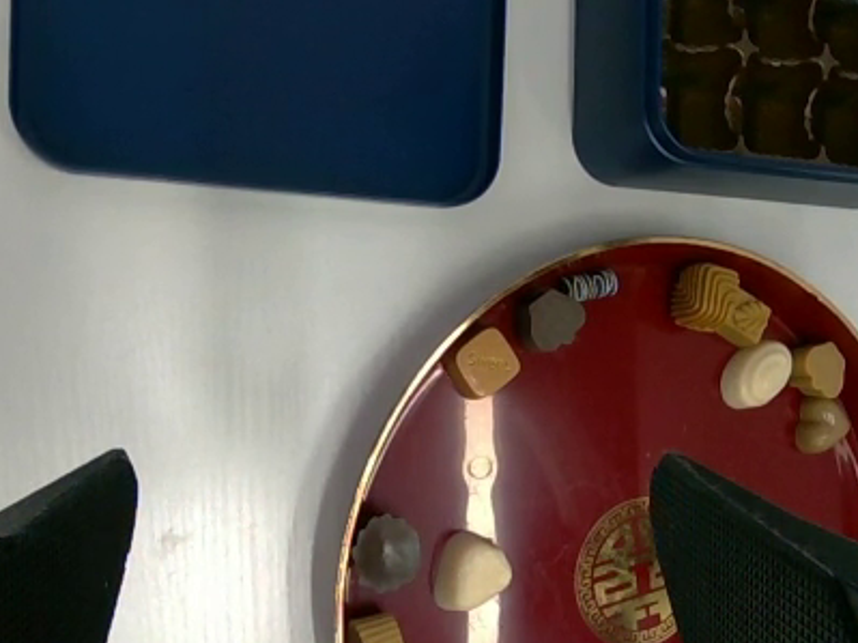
Nudging the blue lid so it sits nearer the image's vertical centre line means moving it which way, left or right?
Answer: right
On a round trip from its current spot to the blue lid and back, does the gripper's return leg head left in the camera view?
Answer: no
